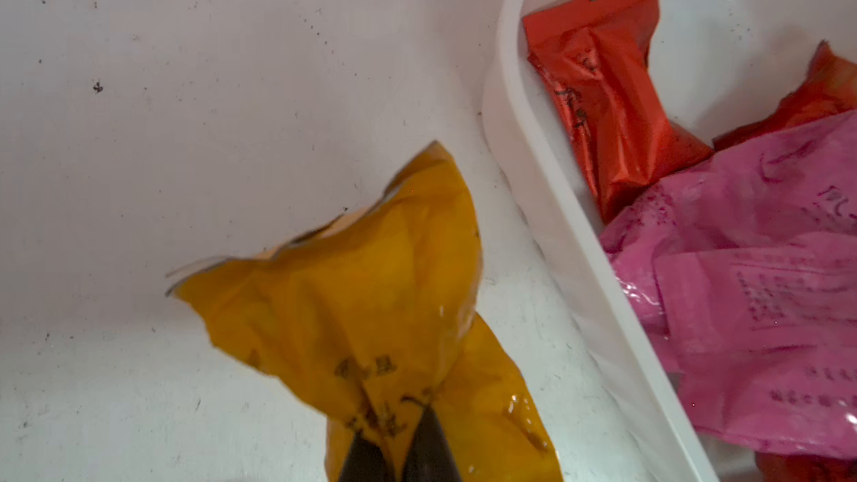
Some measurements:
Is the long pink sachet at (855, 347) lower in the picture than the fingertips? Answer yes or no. No.
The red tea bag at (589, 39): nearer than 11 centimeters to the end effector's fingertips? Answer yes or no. No.
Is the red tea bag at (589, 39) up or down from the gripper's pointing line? Up.
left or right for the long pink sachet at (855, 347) Right.
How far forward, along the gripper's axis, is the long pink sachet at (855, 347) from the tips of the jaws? 32 millimeters.
